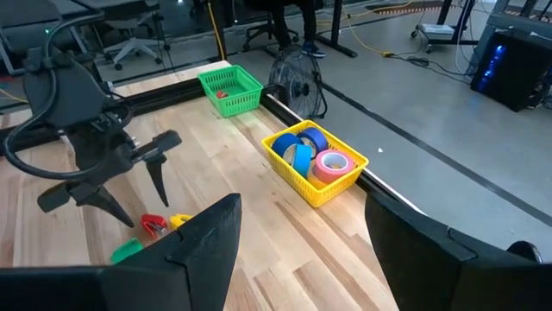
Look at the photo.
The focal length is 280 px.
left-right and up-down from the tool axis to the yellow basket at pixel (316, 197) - 41 millimeters right / 148 millimeters down.
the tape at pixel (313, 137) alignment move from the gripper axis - 45 millimeters right / 87 millimeters down.
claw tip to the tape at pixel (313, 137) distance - 386 millimeters.
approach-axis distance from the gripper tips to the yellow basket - 271 millimeters.
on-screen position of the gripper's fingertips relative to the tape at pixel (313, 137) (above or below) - Below.
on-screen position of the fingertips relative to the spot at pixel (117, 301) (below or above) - Above.
